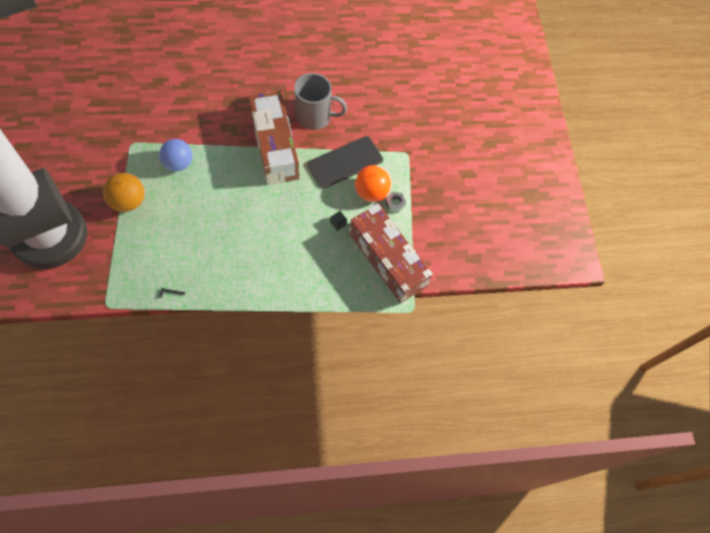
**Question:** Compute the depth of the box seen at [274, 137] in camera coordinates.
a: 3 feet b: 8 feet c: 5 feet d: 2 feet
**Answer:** c

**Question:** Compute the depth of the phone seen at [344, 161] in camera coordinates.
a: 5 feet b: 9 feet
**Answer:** a

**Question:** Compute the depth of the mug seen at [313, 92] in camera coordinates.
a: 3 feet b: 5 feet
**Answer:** b

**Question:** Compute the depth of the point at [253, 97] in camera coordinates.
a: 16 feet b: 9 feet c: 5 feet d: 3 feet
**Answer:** c

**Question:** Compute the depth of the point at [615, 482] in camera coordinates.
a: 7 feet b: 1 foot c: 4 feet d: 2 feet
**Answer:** a

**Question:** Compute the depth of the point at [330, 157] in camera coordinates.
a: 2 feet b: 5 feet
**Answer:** b

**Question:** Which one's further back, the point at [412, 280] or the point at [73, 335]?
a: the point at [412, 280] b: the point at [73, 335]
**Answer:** b

